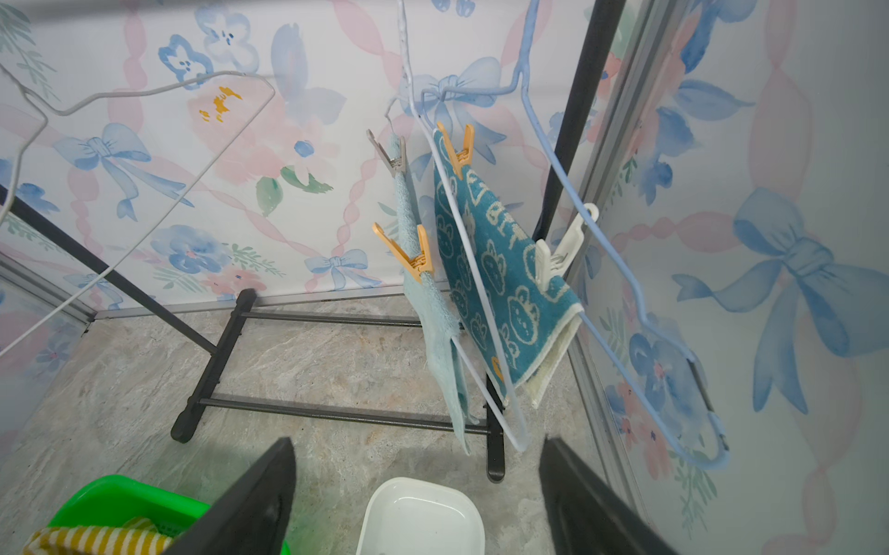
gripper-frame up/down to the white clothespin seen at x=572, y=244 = Up: 7 mm
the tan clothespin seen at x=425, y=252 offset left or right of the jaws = Left: 2 mm
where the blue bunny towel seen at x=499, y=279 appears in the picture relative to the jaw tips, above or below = Above
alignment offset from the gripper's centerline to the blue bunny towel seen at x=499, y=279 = Right: 75 mm and down: 59 mm
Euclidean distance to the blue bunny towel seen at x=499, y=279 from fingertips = 247 mm
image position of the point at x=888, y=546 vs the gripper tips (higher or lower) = Lower
